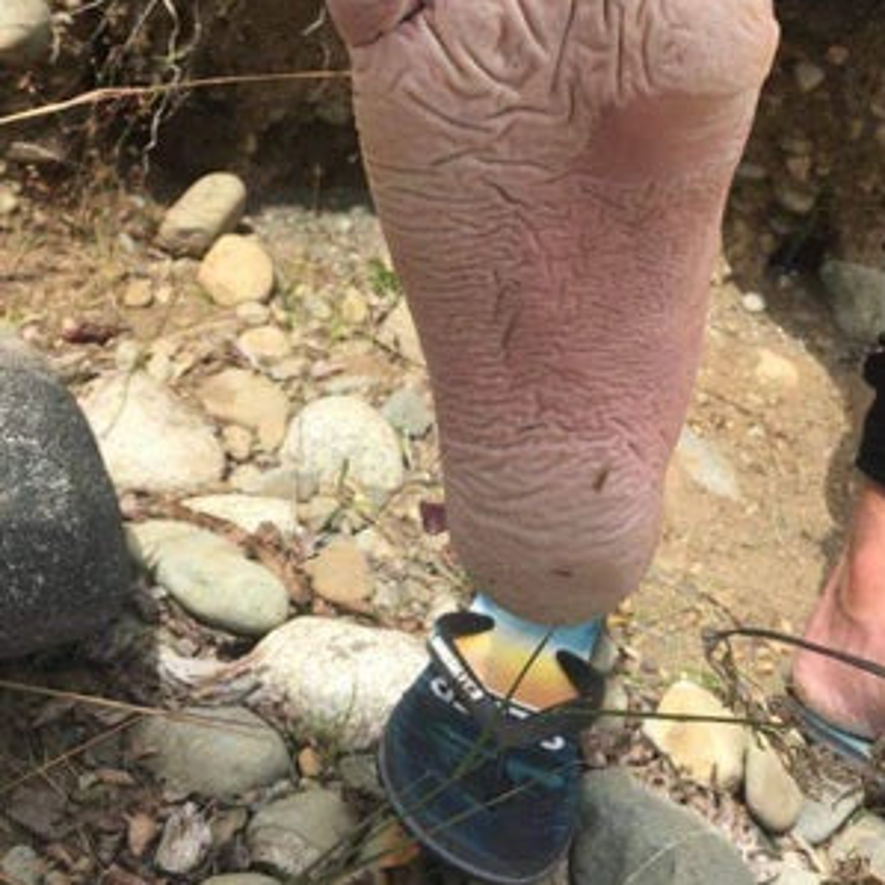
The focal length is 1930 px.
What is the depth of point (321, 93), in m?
1.48
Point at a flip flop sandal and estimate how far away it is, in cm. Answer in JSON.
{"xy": [486, 762], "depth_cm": 93.4}
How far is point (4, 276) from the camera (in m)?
1.28
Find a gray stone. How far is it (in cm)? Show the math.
Location: (335, 676)
Edges: (250, 667), (409, 682)
Size in pixels = √((409 − 250)² + (682 − 667)²) = 160 px
Physical size ≈ 8.4 cm
Depth = focal length × physical size ÷ size in pixels = 1930 × 8.4 ÷ 160 = 101.3 cm
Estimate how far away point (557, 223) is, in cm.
84.5
